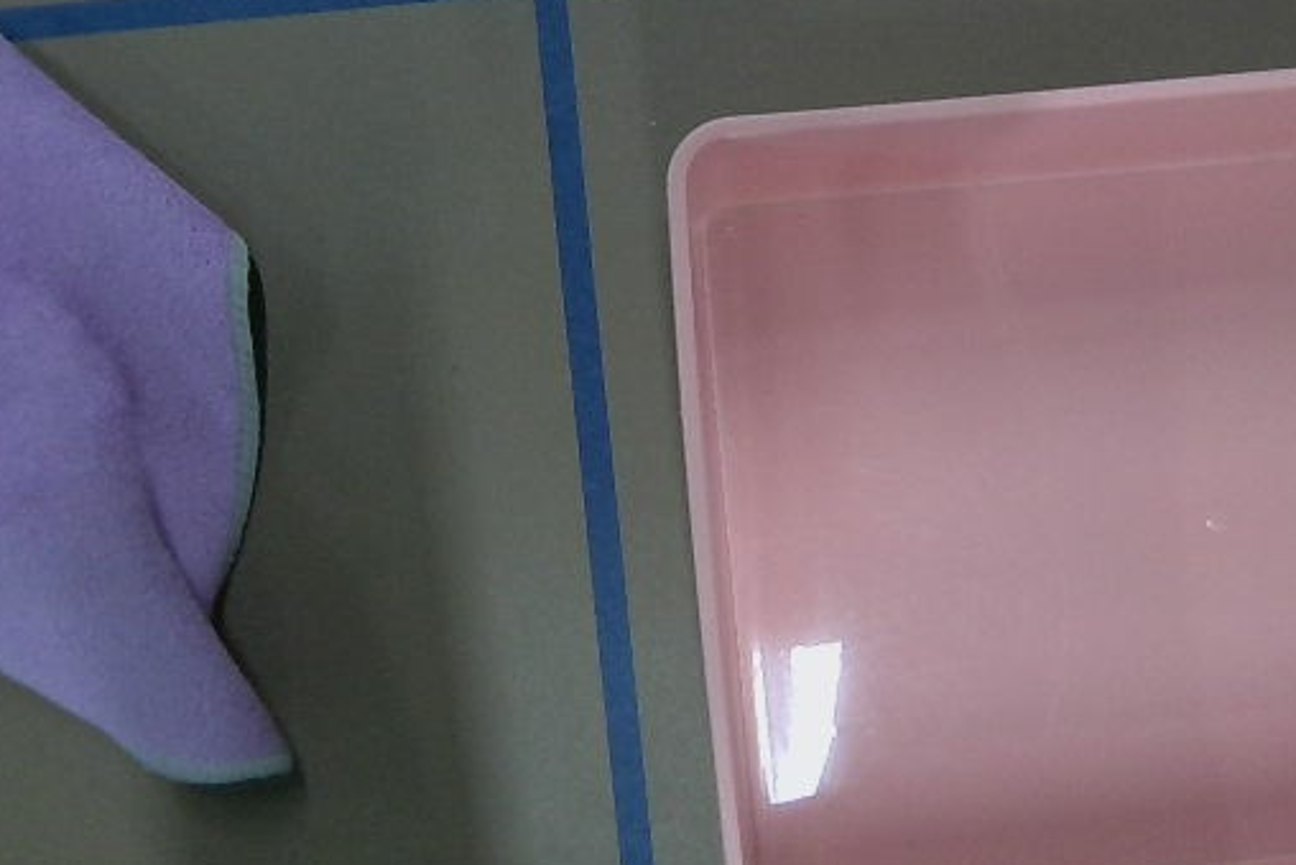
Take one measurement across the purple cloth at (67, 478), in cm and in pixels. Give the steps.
Real size ≈ 19.2 cm
Endpoints: (32, 64), (88, 720)
Size in pixels = √((88 − 32)² + (720 − 64)²) = 658 px
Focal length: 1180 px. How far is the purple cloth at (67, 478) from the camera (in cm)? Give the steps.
Depth = focal length × real size ÷ size in pixels = 1180 × 19.2 ÷ 658 = 34.4 cm
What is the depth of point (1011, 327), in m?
0.367
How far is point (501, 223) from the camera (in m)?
0.364
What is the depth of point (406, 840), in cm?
36.0
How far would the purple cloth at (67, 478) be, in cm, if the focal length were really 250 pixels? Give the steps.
Depth = focal length × real size ÷ size in pixels = 250 × 19.2 ÷ 658 = 7.3 cm
